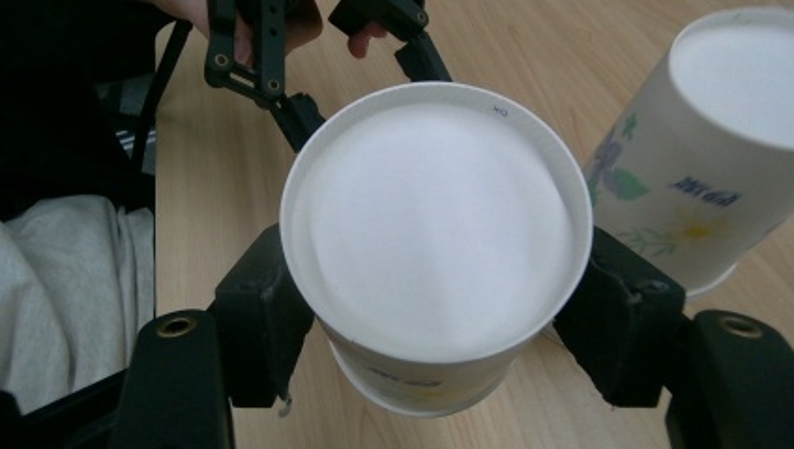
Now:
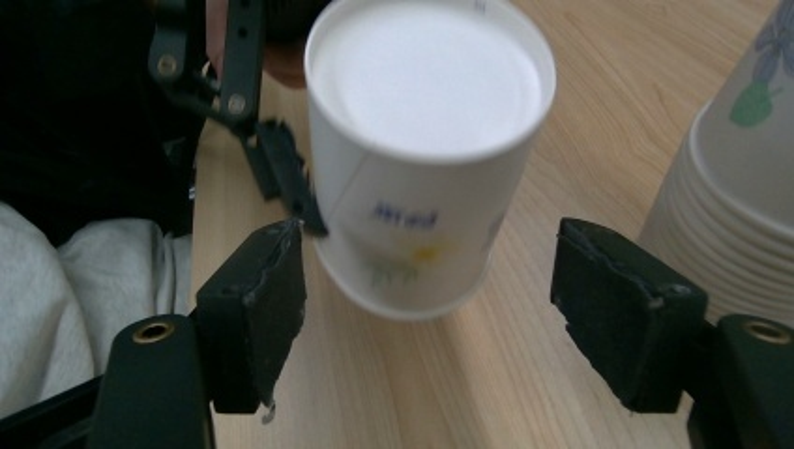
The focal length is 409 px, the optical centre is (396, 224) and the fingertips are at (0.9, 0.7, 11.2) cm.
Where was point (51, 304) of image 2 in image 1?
[14, 286]
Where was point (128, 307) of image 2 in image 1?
[93, 286]
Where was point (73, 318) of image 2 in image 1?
[40, 299]
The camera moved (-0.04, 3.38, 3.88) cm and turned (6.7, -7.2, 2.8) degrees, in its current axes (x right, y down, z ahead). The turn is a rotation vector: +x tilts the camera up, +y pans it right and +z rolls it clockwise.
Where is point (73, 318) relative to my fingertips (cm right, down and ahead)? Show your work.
In image 1: (40, 299)
Lens distortion: small
Corrected for the turn = (40, 299) rotated by (-6.7, 7.2, -2.8) degrees = (118, 355)
Shift in x = 118 − 73 = 45 px
Pixels from centre = 118 − 396 = -278 px
Depth = (focal length × move right − pixels from centre × move ahead) ÷ shift = (409 × (-0.04) − (-278) × 3.88) ÷ 45 = (-16.36 − (-1078.64)) ÷ 45 = 1062.28 ÷ 45 = 23.6 cm
Right of the camera ≈ -18.8 cm
Down from the camera ≈ 5.6 cm
Offset = (right, down, depth) − fingertips = (-18.8, 5.6, 23.6) − (0.9, 0.7, 11.2) = (-19.7, 4.9, 12.4) cm
Between the fingers? no
